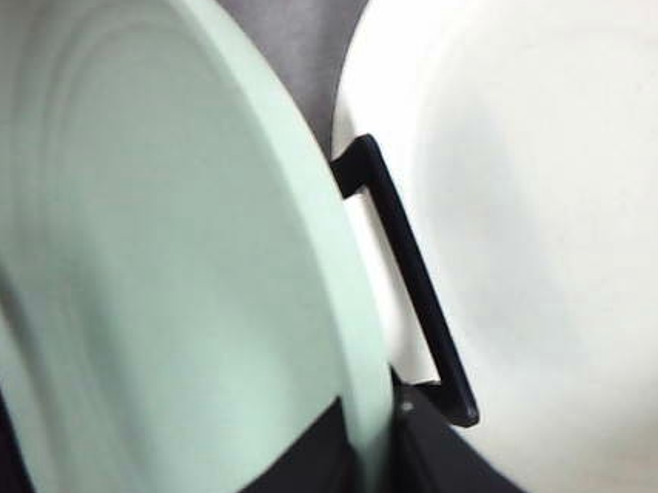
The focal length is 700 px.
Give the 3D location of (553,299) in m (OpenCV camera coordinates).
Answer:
(0.082, 0.019, 0.251)

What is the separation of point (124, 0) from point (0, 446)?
0.184 m

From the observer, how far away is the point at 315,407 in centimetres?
15.1

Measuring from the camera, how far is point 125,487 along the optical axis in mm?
235

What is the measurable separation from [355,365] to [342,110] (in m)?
0.170

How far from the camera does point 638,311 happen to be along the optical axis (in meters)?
0.240

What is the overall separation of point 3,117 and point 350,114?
11.4 centimetres

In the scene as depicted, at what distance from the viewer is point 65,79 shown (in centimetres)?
20.0

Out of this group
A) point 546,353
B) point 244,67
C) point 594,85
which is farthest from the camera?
point 546,353

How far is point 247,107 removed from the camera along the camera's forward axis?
0.372 ft

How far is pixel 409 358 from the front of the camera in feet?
0.915

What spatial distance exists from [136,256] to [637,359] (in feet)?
0.568

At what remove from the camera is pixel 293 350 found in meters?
0.157

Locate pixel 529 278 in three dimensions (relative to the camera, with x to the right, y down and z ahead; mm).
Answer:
(74, 12, 254)

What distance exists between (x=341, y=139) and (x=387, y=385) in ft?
0.547

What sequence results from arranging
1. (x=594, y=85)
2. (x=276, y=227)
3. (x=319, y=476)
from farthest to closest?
(x=594, y=85), (x=276, y=227), (x=319, y=476)

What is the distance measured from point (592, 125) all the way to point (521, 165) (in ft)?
0.090

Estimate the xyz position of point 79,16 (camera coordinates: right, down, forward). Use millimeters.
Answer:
(-60, -56, 177)

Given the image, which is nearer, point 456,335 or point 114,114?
point 114,114

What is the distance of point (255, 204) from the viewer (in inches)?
6.00

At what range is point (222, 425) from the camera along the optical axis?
0.188 m

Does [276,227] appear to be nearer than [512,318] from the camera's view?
Yes

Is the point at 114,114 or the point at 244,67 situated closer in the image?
the point at 244,67
